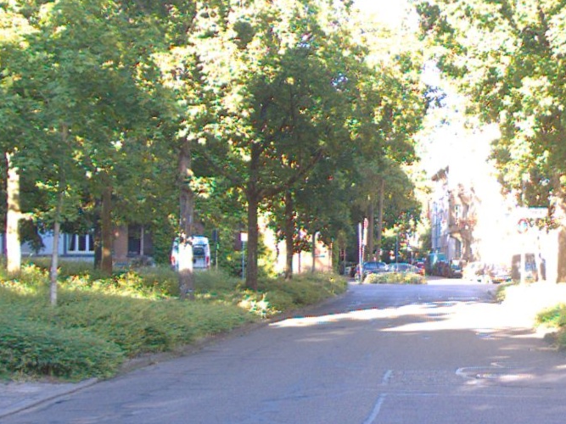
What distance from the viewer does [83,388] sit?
18504 millimetres

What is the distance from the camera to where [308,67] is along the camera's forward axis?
40.3 m

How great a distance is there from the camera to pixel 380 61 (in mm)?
42166

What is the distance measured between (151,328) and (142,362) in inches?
83.3

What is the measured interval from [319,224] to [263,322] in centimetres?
2123

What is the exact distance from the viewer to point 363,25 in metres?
44.5

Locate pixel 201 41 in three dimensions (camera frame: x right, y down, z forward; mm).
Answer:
(-1976, -4004, 34569)

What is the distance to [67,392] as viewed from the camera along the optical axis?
17.8 m

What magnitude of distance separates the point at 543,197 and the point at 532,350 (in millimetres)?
32308

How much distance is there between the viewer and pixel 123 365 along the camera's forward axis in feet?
68.2

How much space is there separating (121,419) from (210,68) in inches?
723

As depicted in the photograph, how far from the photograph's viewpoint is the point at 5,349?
18908 millimetres

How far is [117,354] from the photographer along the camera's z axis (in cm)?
2061

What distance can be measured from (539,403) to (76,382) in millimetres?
6717

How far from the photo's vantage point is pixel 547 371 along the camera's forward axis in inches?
785

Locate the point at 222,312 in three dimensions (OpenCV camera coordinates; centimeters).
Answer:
(-135, 219, 3183)

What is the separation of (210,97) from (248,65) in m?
2.66

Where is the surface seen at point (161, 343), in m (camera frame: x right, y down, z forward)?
(-2.13, 2.21, 24.72)
